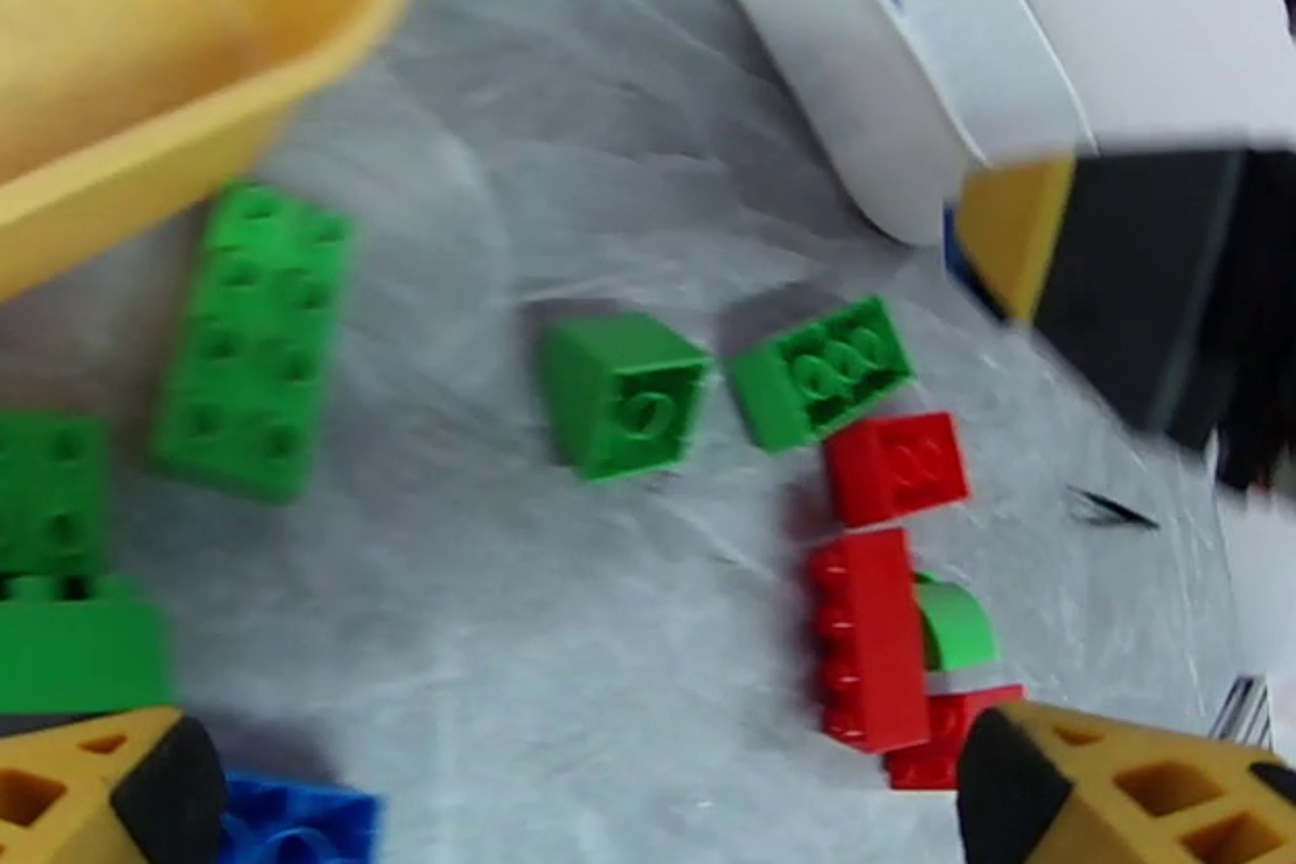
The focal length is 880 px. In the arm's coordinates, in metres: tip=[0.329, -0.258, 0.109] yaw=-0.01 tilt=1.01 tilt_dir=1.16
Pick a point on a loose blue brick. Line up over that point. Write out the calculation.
Loose blue brick: pixel (298, 854)
Spot straight below the gripper: (349, 722)
Offset right in the image: about -0.016 m
Offset up in the image: about -0.027 m
Image right, in the arm's axes = (cos(yaw), sin(yaw)) = (cos(-0.01), sin(-0.01)) = (1.000, -0.010)
Image up, in the arm's axes = (-sin(yaw), cos(yaw)) = (0.010, 1.000)
Move = offset right * image right + offset up * image up = -0.016 * (1.000, -0.010) + (-0.027) * (0.010, 1.000) = (-0.016, -0.027) m
Goal = tip + move = (0.329, -0.258) + (-0.016, -0.027) = (0.313, -0.285) m
Length of the move = sqrt((-0.016)^2 + (-0.027)^2) = 0.031 m
Lined up before the move (within 0.02 m)? 0.031 >= 0.02, so no
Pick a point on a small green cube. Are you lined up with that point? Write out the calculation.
Small green cube: pixel (619, 397)
Spot straight below the gripper: (349, 722)
Offset right in the image: about 0.057 m
Offset up in the image: about 0.081 m
Image right, in the arm's axes = (cos(yaw), sin(yaw)) = (cos(-0.01), sin(-0.01)) = (1.000, -0.010)
Image up, in the arm's axes = (-sin(yaw), cos(yaw)) = (0.010, 1.000)
Move = offset right * image right + offset up * image up = 0.057 * (1.000, -0.010) + 0.081 * (0.010, 1.000) = (0.058, 0.080) m
Goal = tip + move = (0.329, -0.258) + (0.058, 0.080) = (0.387, -0.178) m
Length of the move = sqrt(0.058^2 + 0.080^2) = 0.099 m
Lined up (within 0.02 m)? 0.099 >= 0.02, so no
